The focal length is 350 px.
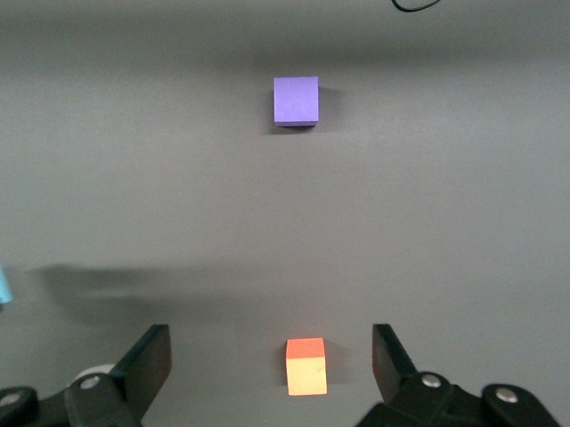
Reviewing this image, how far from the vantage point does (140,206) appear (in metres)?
0.561

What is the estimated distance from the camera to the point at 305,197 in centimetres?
54.9

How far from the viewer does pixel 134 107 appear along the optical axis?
0.539 metres

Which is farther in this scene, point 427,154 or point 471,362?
point 471,362

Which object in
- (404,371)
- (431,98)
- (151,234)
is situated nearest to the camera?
(404,371)

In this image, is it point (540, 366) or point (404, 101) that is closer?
point (404, 101)

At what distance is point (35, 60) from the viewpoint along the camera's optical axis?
21.04 inches

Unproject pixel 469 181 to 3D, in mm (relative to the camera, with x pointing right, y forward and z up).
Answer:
(286, 537, 52)

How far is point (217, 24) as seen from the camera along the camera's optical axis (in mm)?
518

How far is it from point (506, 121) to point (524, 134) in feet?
0.115

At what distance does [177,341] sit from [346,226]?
0.350 m

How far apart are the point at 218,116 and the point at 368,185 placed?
25.8 centimetres

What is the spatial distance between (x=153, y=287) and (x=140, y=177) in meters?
0.186

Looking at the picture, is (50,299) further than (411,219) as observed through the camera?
Yes

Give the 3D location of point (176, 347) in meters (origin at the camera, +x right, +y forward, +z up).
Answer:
(-0.191, 0.594, -0.230)

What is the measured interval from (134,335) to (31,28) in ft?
1.703

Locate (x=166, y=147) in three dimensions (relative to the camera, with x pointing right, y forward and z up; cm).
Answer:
(-19.1, 54.6, 10.8)

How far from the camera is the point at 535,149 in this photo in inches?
20.73

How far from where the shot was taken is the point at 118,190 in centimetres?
55.9

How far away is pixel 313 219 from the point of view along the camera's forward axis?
0.554 meters

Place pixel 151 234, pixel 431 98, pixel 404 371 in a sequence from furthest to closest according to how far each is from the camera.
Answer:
pixel 151 234, pixel 431 98, pixel 404 371

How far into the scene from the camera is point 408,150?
1.751 ft

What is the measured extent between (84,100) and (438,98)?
55.2cm
